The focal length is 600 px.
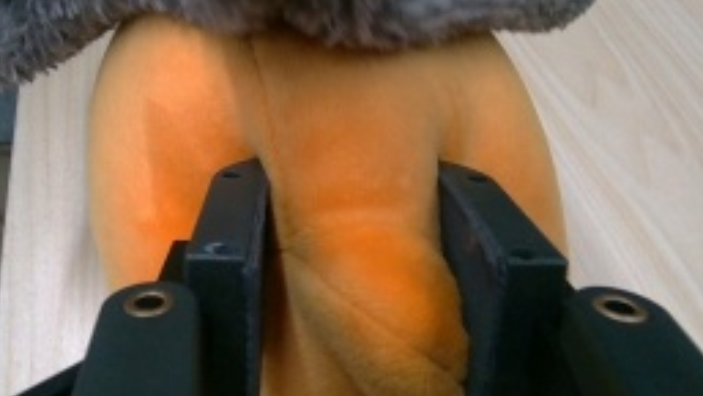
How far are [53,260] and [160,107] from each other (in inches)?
4.81

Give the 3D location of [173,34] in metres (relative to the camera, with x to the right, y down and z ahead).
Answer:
(-0.030, -0.028, 0.096)

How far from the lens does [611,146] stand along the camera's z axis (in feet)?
0.827

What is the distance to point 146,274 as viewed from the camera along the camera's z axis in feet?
0.345

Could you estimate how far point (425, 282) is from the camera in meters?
0.087

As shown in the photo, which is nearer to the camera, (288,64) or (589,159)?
(288,64)

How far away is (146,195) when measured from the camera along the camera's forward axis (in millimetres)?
102

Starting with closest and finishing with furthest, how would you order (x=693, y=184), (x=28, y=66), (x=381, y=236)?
(x=381, y=236)
(x=28, y=66)
(x=693, y=184)

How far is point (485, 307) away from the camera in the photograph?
0.257ft

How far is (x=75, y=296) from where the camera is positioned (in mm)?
186

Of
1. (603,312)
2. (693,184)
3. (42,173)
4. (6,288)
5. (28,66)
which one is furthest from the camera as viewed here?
(693,184)

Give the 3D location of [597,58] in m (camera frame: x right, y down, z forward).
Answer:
(0.112, -0.065, 0.283)

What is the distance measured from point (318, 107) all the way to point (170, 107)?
25mm

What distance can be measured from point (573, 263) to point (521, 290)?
15.4 centimetres

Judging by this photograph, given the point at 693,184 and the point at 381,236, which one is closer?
the point at 381,236

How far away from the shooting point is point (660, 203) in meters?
0.238

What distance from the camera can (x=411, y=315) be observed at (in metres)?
0.085

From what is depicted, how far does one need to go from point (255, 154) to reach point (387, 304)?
32 mm

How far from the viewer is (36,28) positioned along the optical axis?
12.5 cm

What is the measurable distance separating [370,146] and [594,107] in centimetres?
20.2

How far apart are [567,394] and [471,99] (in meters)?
0.053

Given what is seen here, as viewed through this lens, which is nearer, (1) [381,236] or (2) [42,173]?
(1) [381,236]

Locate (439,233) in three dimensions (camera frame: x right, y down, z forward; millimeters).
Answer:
(13, 5, 95)
